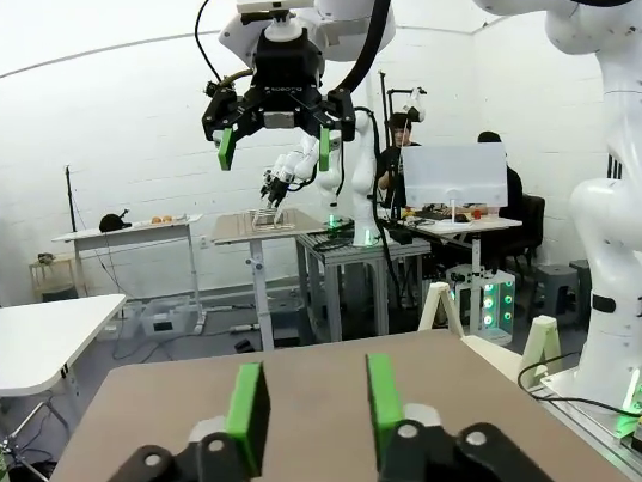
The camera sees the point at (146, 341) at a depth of 335.3cm.
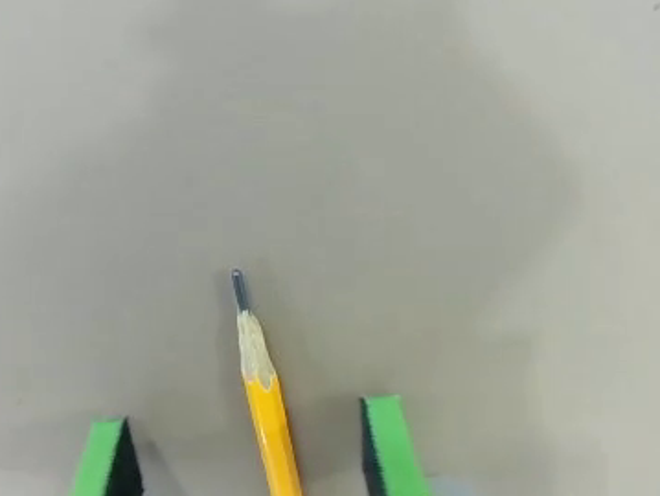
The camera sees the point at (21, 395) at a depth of 15.1cm.
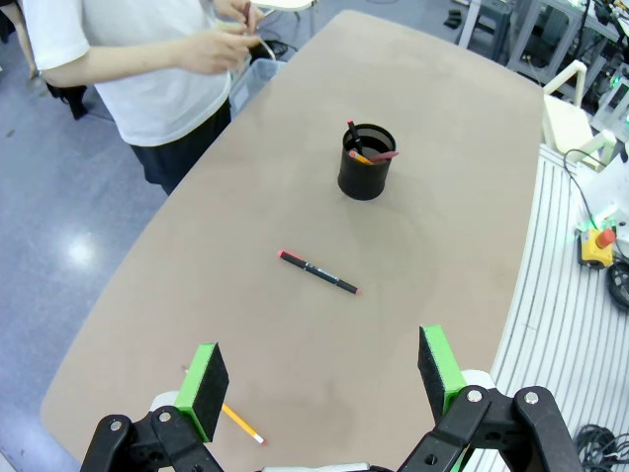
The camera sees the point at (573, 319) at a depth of 63.6cm.
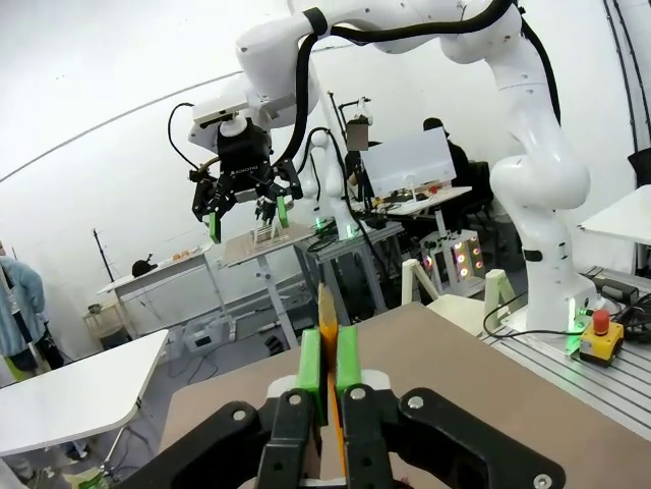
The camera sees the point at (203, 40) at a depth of 368.1cm.
